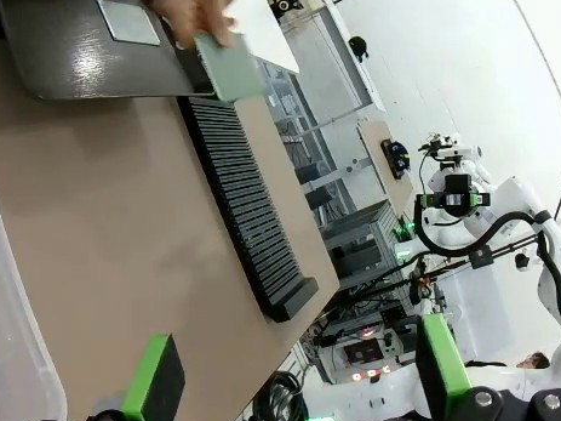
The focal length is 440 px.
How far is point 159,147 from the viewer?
2.243 feet

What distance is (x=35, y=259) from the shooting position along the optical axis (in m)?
0.41

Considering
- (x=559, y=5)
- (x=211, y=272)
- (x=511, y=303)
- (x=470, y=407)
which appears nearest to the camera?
(x=470, y=407)

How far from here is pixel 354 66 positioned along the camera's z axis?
10.183ft

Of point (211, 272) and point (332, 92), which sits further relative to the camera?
point (332, 92)

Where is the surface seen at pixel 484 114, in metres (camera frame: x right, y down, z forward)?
(1.777, -0.837, 3.500)

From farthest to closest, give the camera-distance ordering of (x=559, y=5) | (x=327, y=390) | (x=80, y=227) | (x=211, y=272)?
1. (x=559, y=5)
2. (x=327, y=390)
3. (x=211, y=272)
4. (x=80, y=227)

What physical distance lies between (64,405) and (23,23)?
436 millimetres

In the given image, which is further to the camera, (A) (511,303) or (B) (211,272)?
(A) (511,303)

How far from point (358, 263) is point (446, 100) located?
1.77 metres

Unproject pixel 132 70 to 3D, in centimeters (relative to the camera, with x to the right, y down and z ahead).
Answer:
(-22.1, -20.8, 60.9)

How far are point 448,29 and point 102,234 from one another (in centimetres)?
374.1

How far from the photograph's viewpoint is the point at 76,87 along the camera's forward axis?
1.627 feet

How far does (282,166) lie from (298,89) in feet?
9.64

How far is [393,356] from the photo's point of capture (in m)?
2.87

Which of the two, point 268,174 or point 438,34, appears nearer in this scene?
point 268,174

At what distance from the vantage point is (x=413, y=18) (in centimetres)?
351.5

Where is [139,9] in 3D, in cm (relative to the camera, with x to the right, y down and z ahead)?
(-24.4, -34.8, 68.2)

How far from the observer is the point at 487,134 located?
3.52 m

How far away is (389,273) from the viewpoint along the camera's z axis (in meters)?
2.47

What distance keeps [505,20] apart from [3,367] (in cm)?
408.6

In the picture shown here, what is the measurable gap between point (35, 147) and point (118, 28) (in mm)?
259

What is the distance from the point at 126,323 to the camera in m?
0.50
